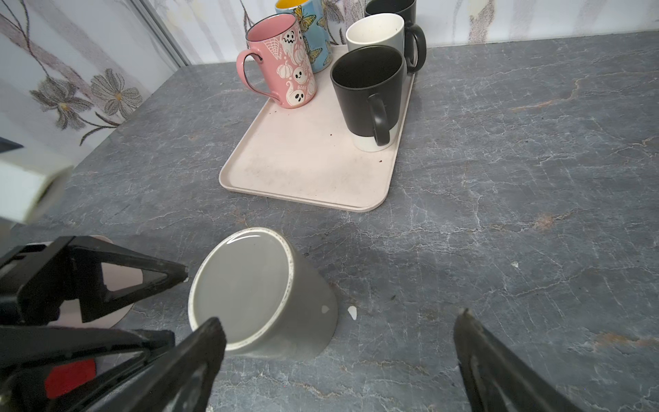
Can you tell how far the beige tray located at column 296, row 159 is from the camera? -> Roughly 14.5 inches.
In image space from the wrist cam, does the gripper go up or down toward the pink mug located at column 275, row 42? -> Up.
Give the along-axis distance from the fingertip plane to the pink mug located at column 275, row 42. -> Roughly 13.9 inches.
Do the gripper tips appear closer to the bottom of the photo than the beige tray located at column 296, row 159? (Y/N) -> Y.
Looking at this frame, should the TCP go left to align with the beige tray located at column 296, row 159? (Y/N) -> Y.
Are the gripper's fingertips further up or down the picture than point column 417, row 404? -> Up.
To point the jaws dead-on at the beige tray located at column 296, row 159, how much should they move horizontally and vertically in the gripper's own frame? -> Left: 2.4 inches, down: 1.1 inches.
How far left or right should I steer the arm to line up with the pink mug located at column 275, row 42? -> Left: 3.5 inches.
